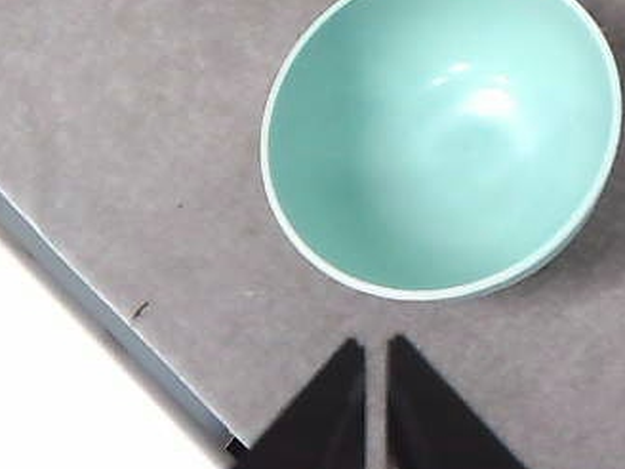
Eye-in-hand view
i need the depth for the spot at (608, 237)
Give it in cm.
29.6
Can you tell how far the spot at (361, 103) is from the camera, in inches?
12.9
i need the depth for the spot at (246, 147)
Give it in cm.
36.4
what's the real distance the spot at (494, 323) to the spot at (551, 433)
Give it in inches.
1.6
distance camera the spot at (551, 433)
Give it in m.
0.285
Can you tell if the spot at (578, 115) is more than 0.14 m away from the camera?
Yes
